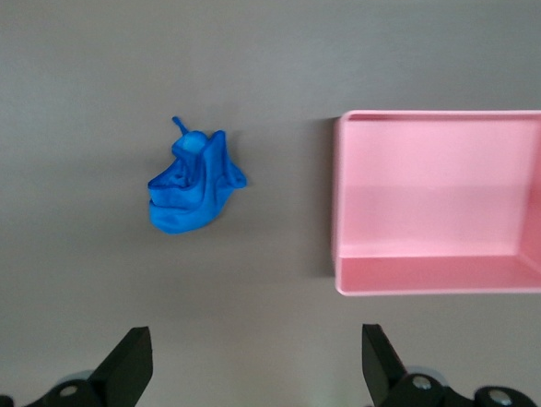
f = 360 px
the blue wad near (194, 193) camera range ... 19.8 in
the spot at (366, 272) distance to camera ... 20.6 in
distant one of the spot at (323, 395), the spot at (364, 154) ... the spot at (323, 395)
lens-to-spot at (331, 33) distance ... 18.8 in
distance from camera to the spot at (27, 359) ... 24.4 in
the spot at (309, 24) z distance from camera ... 18.8 in
